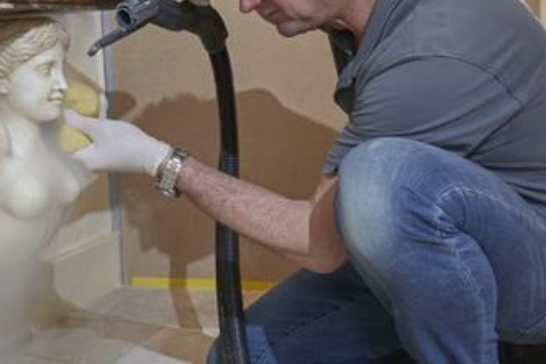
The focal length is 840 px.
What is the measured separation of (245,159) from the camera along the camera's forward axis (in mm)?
2459

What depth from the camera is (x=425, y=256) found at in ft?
4.34

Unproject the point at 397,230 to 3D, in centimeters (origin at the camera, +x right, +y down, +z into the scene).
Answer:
(18, 7, 130)

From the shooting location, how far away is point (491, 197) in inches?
53.7

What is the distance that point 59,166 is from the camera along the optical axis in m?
1.41

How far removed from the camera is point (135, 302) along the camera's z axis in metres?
2.44

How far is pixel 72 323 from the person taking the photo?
2241mm

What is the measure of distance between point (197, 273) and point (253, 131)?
0.47 metres

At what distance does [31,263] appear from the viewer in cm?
148

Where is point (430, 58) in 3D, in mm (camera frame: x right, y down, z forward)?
(230, -187, 1310)

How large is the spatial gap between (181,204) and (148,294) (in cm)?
29

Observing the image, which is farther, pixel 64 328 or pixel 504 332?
pixel 64 328

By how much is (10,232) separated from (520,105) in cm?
84

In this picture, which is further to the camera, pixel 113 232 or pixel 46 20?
pixel 113 232

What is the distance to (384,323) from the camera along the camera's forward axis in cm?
177

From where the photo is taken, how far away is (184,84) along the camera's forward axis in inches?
97.2

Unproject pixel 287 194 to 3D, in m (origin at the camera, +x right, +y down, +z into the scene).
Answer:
(0.04, 0.03, 2.42)

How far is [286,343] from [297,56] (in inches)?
36.0

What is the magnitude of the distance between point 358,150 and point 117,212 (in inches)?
55.5

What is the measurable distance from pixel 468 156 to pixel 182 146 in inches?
47.5
